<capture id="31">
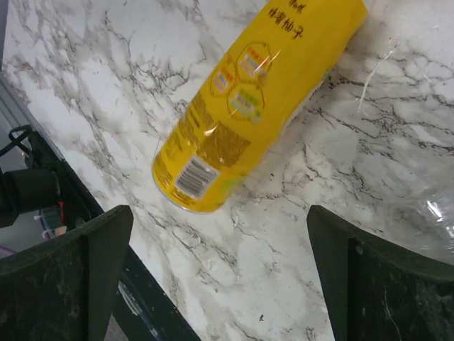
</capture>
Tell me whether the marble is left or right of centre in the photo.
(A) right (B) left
(A) right
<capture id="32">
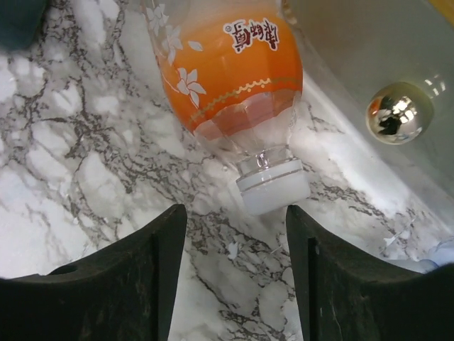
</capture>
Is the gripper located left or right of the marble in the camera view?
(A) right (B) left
(A) right
